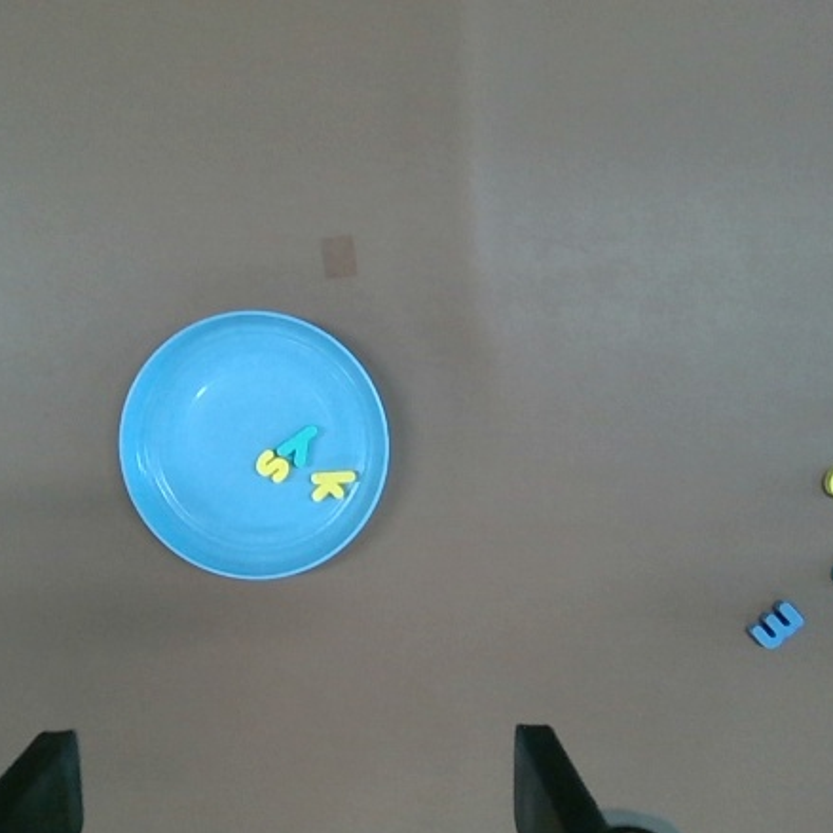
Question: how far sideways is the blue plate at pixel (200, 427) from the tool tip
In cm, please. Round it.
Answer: Left: 10 centimetres.

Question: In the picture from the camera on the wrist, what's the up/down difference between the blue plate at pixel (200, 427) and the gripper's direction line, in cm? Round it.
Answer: Up: 5 centimetres.

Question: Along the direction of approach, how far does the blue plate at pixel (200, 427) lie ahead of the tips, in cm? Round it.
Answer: ~40 centimetres.

